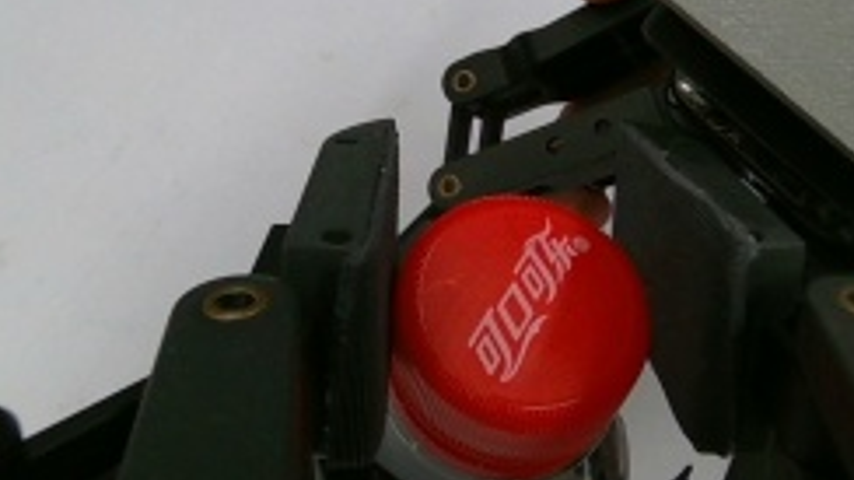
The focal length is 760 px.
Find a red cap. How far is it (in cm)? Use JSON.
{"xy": [519, 299], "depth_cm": 9.0}
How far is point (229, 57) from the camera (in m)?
0.336
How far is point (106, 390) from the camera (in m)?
0.257
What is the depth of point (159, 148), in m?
0.307
